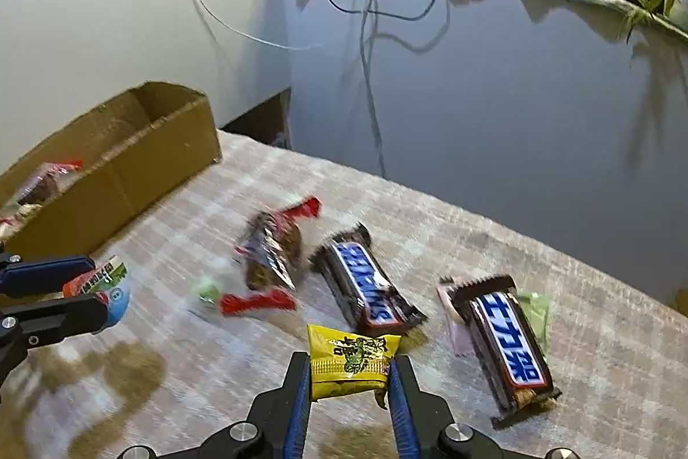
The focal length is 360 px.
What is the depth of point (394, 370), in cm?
10.8
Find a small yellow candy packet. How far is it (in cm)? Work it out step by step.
Location: (348, 364)
Opposite edges: (310, 362), (388, 372)
Apparent span = sqrt((388 - 310)^2 + (372 - 362)^2) = 79 px
True span: about 2.5 cm
Depth = focal length * true span / apparent span = 360 * 2.5 / 79 = 11.4 cm
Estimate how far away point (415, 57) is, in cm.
53.5
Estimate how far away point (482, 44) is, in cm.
45.4
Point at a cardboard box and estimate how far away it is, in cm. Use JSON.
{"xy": [149, 138], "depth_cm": 22.6}
